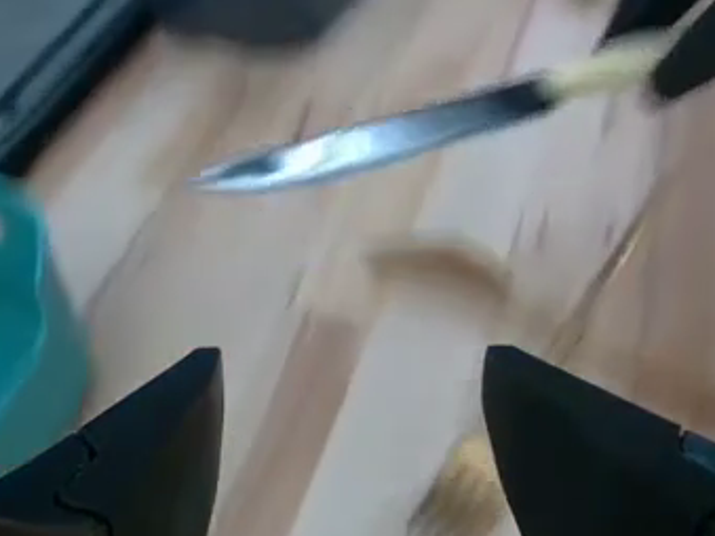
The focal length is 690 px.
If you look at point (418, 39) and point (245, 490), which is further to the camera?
point (418, 39)

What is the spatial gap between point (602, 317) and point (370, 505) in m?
0.115

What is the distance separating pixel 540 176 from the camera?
0.326m

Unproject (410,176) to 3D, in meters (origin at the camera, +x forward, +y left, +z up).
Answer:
(0.336, -0.025, 0.045)

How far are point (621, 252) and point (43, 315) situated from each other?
227 millimetres

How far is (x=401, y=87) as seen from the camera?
382 mm

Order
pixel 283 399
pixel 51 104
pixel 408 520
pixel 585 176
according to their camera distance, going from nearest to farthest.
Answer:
pixel 408 520, pixel 283 399, pixel 585 176, pixel 51 104

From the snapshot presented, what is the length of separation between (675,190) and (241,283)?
0.638ft

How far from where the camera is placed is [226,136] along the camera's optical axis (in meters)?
0.373

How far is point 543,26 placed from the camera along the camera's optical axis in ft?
1.319

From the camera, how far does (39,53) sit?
205.1 centimetres

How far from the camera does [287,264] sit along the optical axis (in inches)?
12.09

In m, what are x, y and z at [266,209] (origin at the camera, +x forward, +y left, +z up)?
(0.332, 0.045, 0.028)

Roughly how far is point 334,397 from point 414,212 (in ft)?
0.333

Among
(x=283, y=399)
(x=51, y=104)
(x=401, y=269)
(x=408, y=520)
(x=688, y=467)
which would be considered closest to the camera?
(x=688, y=467)

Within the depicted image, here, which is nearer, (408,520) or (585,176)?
(408,520)

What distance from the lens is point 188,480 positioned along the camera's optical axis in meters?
0.082

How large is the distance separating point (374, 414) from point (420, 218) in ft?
0.330

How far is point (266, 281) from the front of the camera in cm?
30.3

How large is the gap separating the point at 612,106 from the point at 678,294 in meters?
0.117

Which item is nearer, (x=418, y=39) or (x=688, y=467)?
(x=688, y=467)

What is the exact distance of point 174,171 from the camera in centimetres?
35.8

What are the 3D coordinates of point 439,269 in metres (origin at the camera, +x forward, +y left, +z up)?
(0.297, -0.034, 0.000)
